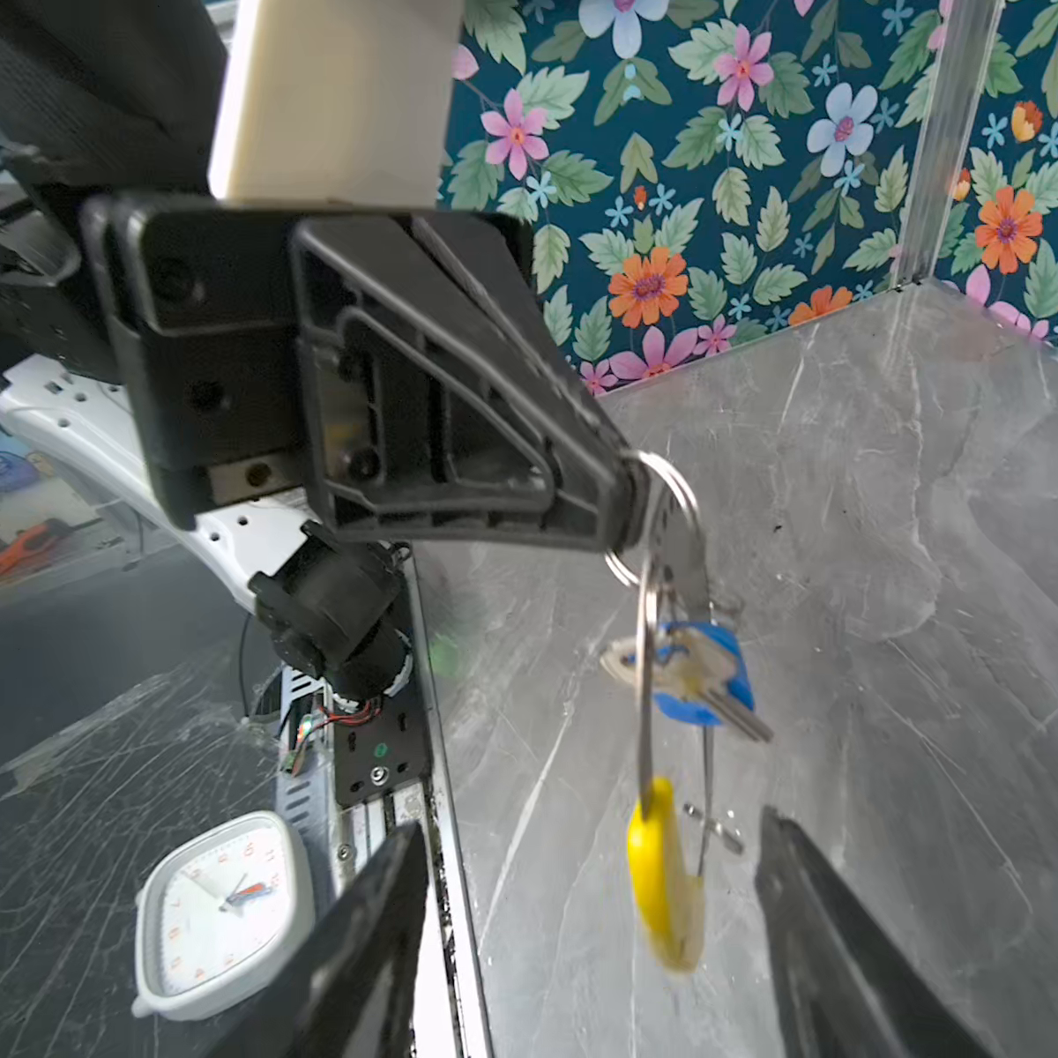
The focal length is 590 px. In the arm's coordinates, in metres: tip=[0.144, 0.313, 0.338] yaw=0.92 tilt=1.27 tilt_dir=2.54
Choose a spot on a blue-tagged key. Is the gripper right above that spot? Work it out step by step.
Blue-tagged key: at (698, 673)
Where the gripper would land: below the image
Offset right in the image ≈ 0.021 m
Offset up in the image ≈ 0.024 m
Image right, in the arm's axes = (cos(yaw), sin(yaw)) = (cos(0.92), sin(0.92)) = (0.606, 0.796)
Image up, in the arm's axes = (-sin(yaw), cos(yaw)) = (-0.796, 0.606)
Move = offset right · image right + offset up · image up = 0.021 · (0.606, 0.796) + 0.024 · (-0.796, 0.606) = (-0.006, 0.031) m
New position = tip + move = (0.144, 0.313) + (-0.006, 0.031) = (0.138, 0.344) m
Length of the move = √((-0.006)² + 0.031²) = 0.032 m
Lined up (within 0.02 m)? 0.032 ≥ 0.02, so no
